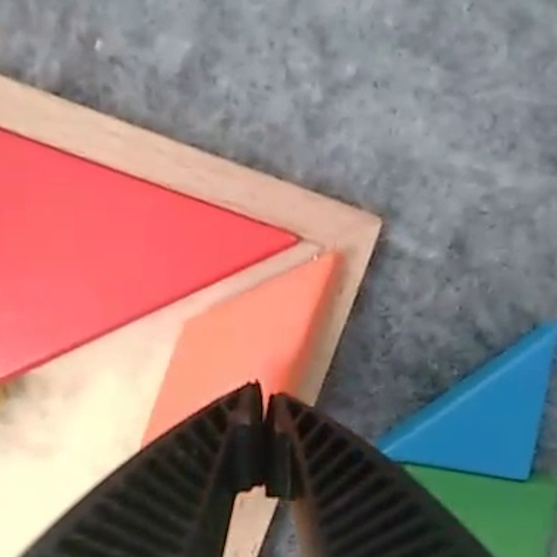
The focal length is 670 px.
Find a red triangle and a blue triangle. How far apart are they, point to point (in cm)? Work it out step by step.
Red triangle: at (47, 248), depth ≈ 13.3 cm
Blue triangle: at (479, 426), depth ≈ 14.4 cm
Offset in the image plane ≈ 9.6 cm
Depth offset = 14.4 − 13.3 = 1.1 cm
Total distance = √(offset in the image plane² + depth offset²) = √(9.6² + 1.1²) = 9.7 cm
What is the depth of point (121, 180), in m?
0.132
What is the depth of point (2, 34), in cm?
13.9
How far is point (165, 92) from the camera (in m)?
0.141
